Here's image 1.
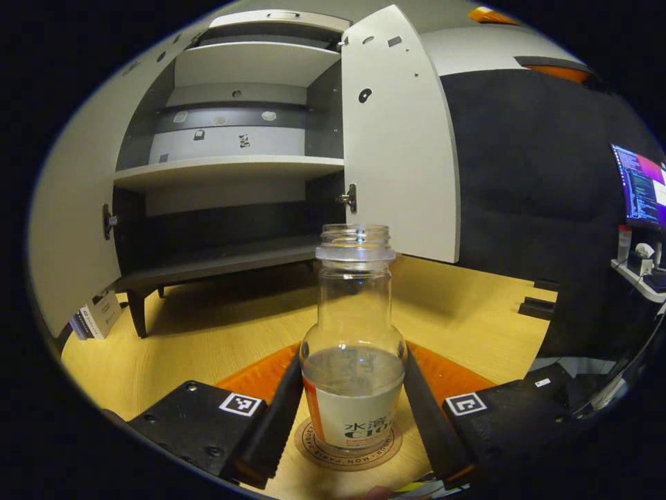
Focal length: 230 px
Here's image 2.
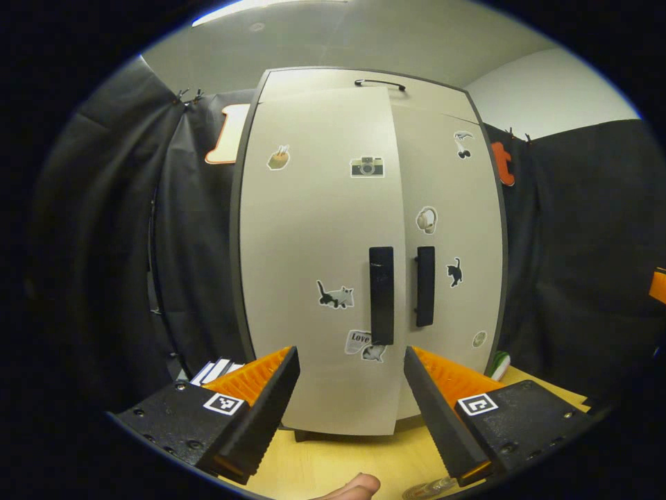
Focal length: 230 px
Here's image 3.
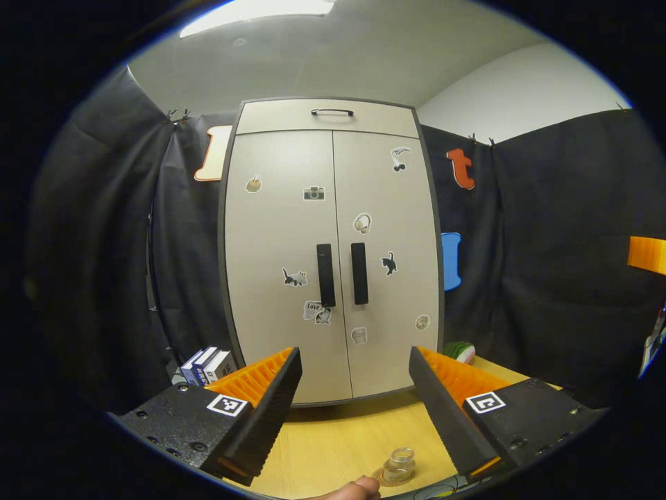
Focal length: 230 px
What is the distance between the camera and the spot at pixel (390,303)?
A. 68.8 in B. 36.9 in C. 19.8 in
C.
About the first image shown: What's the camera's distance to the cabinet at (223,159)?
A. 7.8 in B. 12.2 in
B.
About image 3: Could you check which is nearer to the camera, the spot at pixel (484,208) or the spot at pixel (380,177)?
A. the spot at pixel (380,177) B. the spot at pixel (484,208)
A.
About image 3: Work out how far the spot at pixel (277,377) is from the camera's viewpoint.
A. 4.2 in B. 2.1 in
A.
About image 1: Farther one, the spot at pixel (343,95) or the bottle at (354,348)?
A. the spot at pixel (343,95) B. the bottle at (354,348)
A.
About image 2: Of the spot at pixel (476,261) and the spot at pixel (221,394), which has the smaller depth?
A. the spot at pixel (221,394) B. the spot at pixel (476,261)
A.
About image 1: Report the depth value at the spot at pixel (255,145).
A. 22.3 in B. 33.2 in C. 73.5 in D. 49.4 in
A.
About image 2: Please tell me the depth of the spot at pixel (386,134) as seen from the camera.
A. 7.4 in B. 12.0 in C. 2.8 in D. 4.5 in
B.
